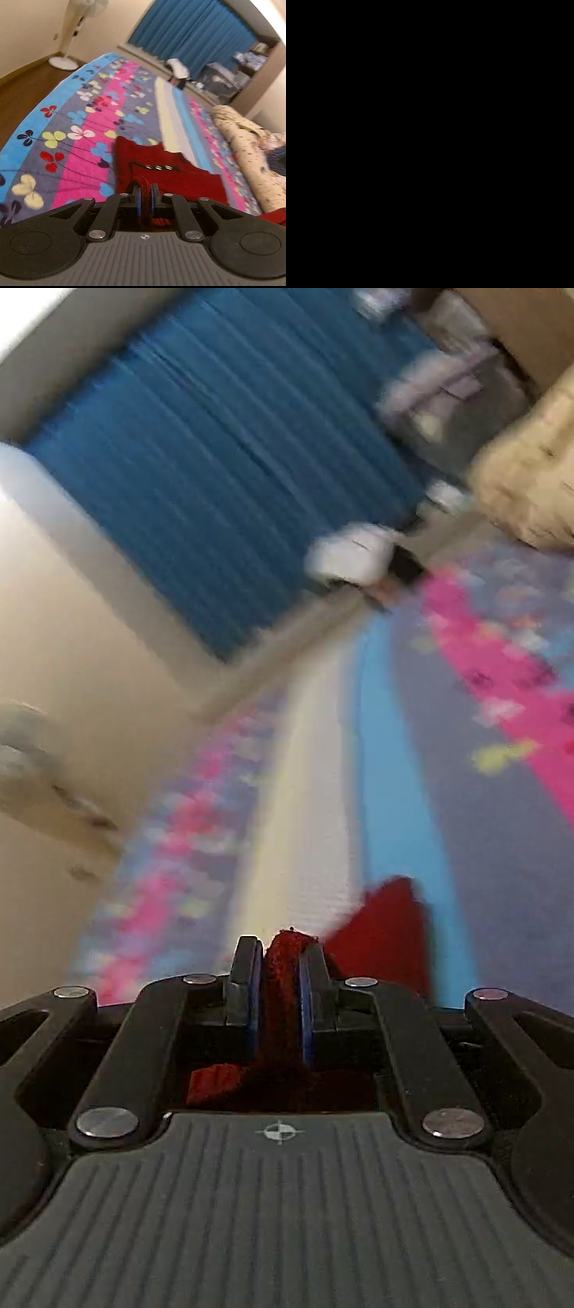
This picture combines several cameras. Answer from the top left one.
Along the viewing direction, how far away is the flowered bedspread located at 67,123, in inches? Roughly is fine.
~18 in.
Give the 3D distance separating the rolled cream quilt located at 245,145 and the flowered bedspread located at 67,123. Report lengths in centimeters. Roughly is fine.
~126 cm.
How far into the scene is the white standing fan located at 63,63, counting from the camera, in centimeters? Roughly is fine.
~173 cm.
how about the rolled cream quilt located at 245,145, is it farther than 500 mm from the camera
Yes.
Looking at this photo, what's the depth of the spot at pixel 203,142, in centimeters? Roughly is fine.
~98 cm.
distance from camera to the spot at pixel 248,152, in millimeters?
~1081 mm.
